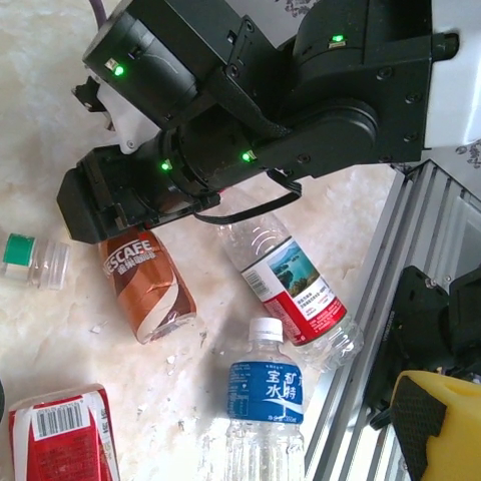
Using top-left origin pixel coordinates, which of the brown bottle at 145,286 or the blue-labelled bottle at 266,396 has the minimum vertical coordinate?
The brown bottle.
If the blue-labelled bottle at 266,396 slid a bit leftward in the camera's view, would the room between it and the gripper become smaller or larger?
Smaller.
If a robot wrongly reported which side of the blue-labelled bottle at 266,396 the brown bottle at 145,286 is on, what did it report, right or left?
Right.
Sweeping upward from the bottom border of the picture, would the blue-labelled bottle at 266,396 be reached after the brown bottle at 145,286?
No.
